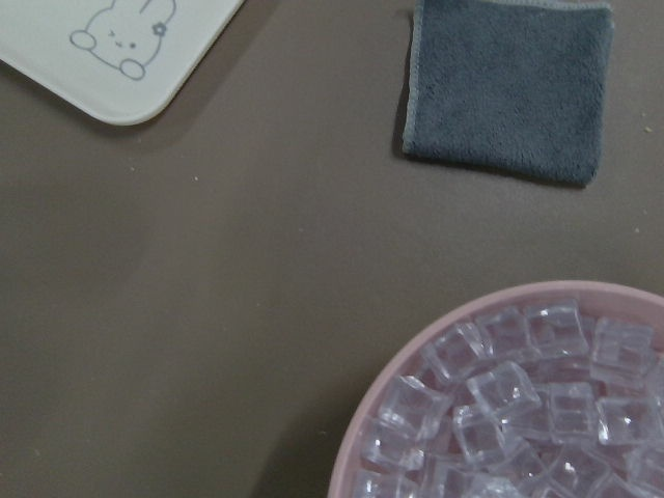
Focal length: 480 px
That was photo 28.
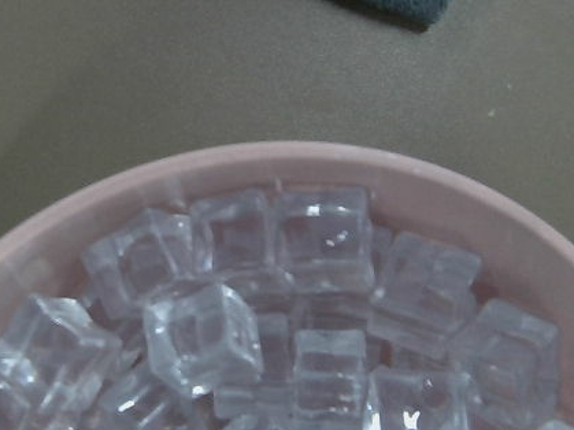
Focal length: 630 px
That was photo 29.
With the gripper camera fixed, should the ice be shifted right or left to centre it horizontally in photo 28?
left
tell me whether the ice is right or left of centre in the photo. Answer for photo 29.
left
